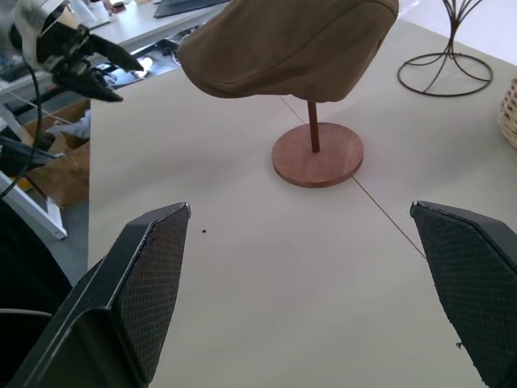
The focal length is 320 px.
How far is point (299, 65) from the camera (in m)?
0.31
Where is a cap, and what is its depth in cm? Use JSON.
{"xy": [287, 44], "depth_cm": 30.3}
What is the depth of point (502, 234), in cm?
7.0
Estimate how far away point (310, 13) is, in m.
0.29
